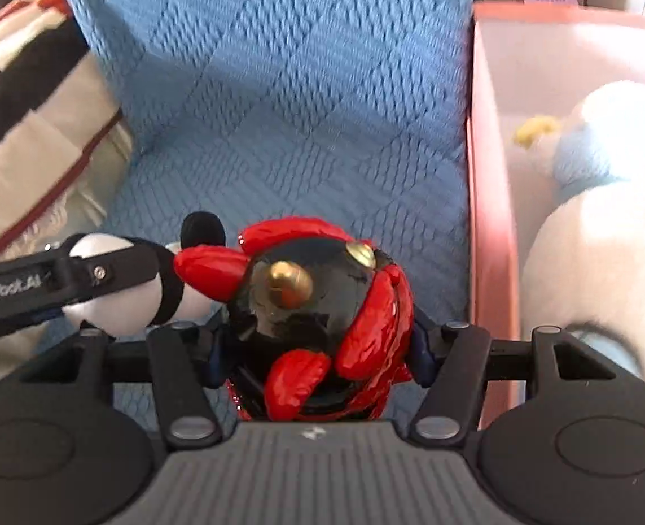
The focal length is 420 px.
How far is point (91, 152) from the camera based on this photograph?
1.281 ft

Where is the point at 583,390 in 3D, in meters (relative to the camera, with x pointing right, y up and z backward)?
(0.047, -0.025, -0.063)

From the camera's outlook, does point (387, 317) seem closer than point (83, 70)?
Yes

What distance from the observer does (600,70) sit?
0.795 feet

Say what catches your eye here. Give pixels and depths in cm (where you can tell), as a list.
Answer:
- blue quilted cover (264, 83): 30.1 cm
- pink box (490, 174)

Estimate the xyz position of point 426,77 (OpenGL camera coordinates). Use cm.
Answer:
(6.9, 12.0, -24.9)

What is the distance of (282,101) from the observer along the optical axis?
1.016 feet

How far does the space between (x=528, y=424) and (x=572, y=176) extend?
0.192 metres

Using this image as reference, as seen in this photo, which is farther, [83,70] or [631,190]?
[83,70]

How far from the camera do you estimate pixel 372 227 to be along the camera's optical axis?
1.022ft

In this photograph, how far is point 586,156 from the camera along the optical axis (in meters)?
0.193

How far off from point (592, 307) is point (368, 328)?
10.9 centimetres

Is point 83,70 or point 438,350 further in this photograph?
point 83,70

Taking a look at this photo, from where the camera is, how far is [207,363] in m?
0.091

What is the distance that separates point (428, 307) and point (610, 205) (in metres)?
0.141

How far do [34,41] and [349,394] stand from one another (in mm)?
465

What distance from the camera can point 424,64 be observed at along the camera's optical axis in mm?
241

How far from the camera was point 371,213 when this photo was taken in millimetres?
322
